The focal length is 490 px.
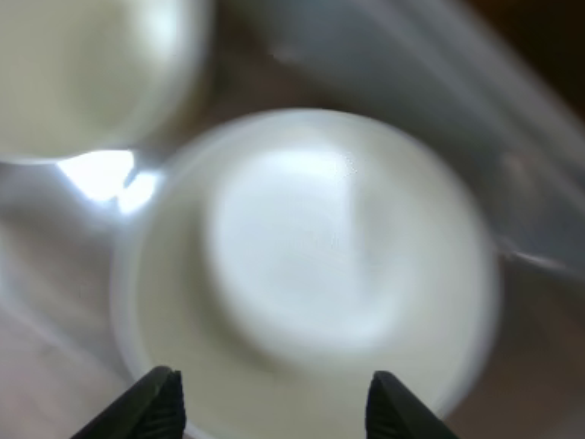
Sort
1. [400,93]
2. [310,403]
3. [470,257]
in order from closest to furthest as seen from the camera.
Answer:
[470,257]
[310,403]
[400,93]

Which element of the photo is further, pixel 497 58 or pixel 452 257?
pixel 497 58

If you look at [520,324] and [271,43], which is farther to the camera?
[520,324]

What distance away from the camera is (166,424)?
3.04 inches

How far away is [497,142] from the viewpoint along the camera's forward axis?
219 millimetres

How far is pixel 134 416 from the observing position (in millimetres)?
70

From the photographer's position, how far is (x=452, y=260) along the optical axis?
16.7cm

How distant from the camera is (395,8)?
0.21 meters

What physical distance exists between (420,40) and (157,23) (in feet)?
0.35

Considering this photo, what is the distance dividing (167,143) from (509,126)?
0.482 feet

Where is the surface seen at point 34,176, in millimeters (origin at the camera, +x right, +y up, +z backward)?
(-109, 18, -203)

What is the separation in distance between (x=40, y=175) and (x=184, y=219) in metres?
0.07

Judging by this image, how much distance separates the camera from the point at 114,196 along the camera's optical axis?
206mm

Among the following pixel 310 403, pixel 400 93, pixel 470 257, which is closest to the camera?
pixel 470 257

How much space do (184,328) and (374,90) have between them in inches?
4.89

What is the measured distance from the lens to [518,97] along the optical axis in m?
0.22

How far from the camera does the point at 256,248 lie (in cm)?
19.2

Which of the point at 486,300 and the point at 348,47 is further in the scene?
the point at 348,47

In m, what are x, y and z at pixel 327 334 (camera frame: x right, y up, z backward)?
(0.014, -0.046, -0.197)

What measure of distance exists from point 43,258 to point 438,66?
0.19 m

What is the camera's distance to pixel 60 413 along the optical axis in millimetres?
218

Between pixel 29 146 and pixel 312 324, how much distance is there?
0.12 m

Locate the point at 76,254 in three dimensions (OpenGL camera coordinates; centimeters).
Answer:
(-9.3, -1.5, -20.8)
